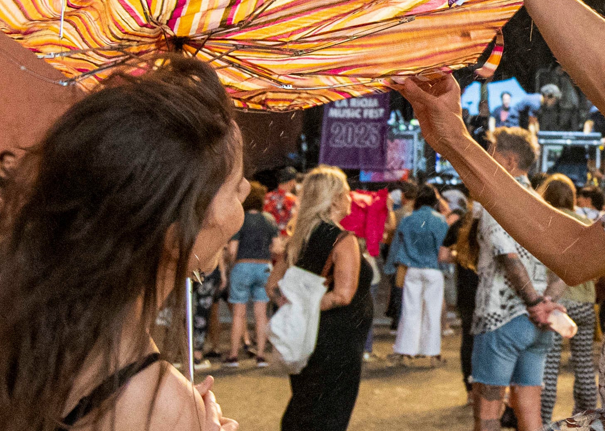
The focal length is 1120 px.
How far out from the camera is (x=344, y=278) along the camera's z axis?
20.0ft

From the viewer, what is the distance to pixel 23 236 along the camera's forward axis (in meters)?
1.67

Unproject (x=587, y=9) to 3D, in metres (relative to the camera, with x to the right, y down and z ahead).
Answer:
(0.44, -0.32, 1.71)

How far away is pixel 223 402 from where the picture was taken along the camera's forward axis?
918 cm

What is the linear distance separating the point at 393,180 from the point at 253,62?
15729 mm

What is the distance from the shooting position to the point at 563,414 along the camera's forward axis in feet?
31.0

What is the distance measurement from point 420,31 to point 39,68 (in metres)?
0.98

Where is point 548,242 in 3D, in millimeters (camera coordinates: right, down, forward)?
(552, 62, 2507)

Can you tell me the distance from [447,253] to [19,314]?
851 centimetres

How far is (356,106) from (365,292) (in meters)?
11.0

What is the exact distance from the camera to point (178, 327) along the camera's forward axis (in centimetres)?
181

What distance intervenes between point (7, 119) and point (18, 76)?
36.6 inches

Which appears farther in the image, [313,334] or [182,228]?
[313,334]

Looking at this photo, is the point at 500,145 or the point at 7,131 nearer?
the point at 500,145

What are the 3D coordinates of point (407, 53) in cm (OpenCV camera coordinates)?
(26, -40, 272)

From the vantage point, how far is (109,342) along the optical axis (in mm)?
1601

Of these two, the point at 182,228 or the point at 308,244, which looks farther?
the point at 308,244

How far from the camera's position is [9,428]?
1582 millimetres

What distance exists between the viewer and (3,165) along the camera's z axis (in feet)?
40.7

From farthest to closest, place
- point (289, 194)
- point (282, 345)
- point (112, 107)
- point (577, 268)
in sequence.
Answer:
point (289, 194) > point (282, 345) > point (577, 268) > point (112, 107)

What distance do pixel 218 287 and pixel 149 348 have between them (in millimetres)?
10327

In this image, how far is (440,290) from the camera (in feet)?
35.4

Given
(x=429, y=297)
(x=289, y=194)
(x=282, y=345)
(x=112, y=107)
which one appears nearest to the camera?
(x=112, y=107)
